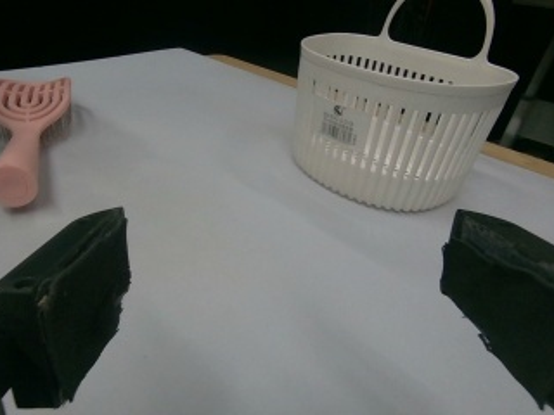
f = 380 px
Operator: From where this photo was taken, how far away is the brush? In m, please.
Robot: 0.295 m
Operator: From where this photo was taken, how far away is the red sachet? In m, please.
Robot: I don't see the red sachet anywhere in the frame.
